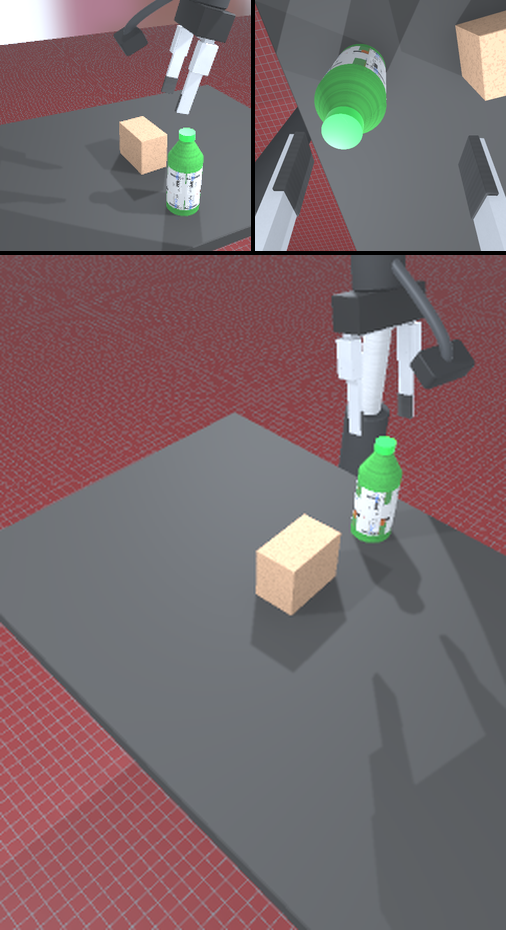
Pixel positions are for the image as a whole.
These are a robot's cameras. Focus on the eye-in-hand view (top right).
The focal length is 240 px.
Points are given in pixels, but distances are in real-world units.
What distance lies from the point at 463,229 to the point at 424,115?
0.874 ft

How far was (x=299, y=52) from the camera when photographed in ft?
1.042

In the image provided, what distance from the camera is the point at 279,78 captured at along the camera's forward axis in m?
1.148

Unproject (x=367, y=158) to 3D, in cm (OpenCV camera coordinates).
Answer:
(-2.1, 5.4, 39.7)

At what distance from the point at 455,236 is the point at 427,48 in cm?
37.7

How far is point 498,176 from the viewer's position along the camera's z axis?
0.411 metres

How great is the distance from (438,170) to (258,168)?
0.368m

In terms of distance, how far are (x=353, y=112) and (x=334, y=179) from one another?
0.870ft

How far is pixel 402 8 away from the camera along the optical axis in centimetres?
29.1

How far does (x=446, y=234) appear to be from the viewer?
1.588ft

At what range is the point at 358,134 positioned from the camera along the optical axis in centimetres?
18.0

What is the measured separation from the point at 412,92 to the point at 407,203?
8.48 inches

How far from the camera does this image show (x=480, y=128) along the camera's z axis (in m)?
0.367

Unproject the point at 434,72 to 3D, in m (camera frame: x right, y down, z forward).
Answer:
(0.073, -0.071, 0.328)

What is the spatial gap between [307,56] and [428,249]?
0.439 meters

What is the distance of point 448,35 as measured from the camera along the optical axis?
305mm

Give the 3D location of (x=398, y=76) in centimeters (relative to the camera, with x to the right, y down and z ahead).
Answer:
(2.5, -6.6, 33.1)

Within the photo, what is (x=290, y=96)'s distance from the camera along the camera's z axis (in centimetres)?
118.9
